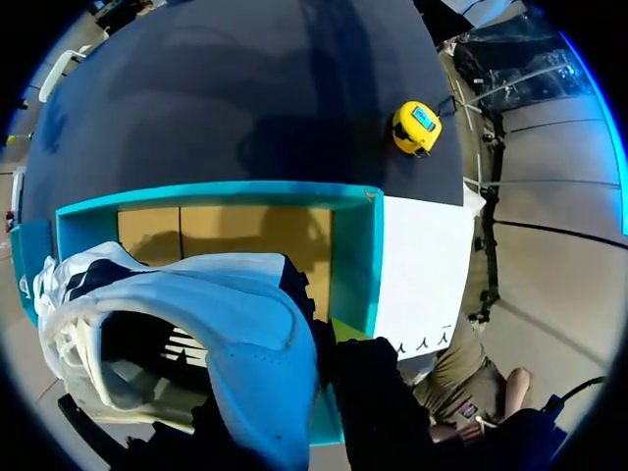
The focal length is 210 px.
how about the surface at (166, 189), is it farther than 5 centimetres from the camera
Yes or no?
Yes.

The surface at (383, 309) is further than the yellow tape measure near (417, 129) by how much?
8.2 centimetres.

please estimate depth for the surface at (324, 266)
27.4 centimetres.

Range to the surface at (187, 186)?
11.8 centimetres.

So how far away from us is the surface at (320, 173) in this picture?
26.2 centimetres.

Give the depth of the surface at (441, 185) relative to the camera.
28.0 centimetres.

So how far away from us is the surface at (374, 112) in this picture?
25.6 centimetres.

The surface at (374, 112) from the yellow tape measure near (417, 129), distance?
7.6 centimetres.

